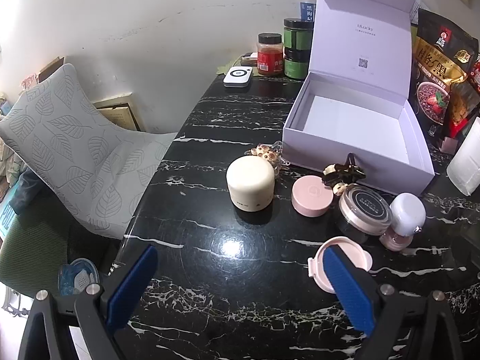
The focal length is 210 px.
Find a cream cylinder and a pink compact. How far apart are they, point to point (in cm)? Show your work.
Cream cylinder: at (250, 175), depth: about 22.3 cm
Pink compact: at (311, 196), depth: about 22.9 cm
Offset in the image plane: about 7.4 cm
Depth offset = 22.9 - 22.3 = 0.6 cm
Total distance = sqrt(offset in the image plane^2 + depth offset^2) = sqrt(7.4^2 + 0.6^2) = 7.4 cm
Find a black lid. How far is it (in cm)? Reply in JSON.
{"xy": [265, 38], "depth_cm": 41.1}
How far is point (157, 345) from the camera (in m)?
0.157
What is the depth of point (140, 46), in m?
0.578
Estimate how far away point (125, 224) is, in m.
0.577
